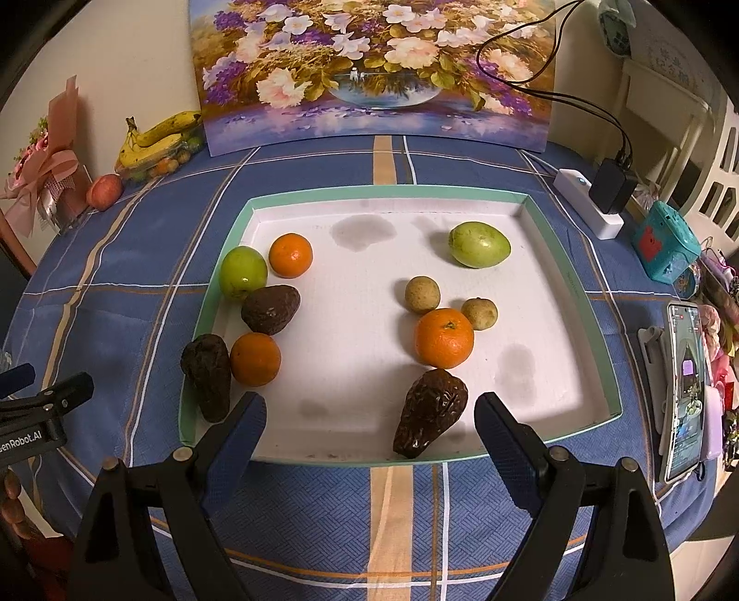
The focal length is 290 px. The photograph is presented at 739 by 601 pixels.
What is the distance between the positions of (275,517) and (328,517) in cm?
3.4

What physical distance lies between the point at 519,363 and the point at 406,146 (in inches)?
12.95

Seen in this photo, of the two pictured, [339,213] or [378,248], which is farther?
[339,213]

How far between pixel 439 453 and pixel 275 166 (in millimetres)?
382

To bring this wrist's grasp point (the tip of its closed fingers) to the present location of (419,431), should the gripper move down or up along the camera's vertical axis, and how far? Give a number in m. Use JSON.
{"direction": "down", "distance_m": 0.025}

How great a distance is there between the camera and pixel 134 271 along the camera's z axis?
0.831ft

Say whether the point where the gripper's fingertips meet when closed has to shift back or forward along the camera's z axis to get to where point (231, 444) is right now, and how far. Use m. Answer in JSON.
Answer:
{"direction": "back", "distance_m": 0.053}

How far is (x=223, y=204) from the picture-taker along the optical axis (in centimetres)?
29.8

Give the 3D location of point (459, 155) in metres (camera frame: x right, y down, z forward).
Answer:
(0.130, -0.231, 0.341)

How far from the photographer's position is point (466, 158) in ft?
1.095

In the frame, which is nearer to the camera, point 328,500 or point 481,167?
point 328,500

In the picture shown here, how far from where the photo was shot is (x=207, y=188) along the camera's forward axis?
32.5cm

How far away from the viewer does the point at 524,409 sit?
0.167 m

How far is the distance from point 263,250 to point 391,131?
0.292m

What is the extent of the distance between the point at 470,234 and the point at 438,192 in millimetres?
77

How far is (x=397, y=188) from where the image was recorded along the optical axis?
0.251 m

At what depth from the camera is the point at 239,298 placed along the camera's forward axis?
196mm

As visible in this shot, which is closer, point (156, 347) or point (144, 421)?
point (144, 421)

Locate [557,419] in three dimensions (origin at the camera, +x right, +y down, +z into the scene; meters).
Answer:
(0.135, 0.073, 0.160)

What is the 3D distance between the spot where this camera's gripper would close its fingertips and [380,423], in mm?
50

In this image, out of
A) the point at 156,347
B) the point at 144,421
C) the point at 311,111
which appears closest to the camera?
the point at 144,421

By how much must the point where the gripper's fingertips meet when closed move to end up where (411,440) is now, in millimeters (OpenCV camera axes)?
(22, 31, 15)

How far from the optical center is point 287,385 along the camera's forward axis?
183 mm

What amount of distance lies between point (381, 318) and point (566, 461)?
0.525 feet

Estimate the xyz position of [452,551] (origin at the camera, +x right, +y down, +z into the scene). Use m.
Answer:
(0.051, 0.141, 0.122)

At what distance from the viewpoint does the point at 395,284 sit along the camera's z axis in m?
0.223

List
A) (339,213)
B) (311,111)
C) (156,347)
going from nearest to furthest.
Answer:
(156,347), (339,213), (311,111)
